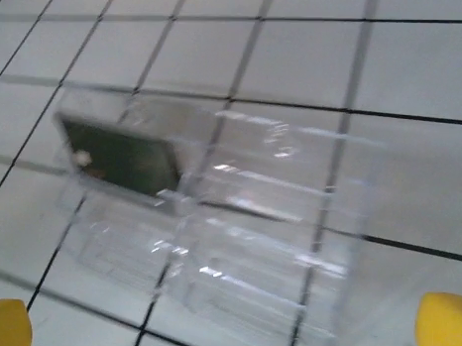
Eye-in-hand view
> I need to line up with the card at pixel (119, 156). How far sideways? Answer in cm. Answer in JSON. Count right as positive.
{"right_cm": -6.0}
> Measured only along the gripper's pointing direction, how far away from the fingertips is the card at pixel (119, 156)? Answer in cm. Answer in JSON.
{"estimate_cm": 15.6}
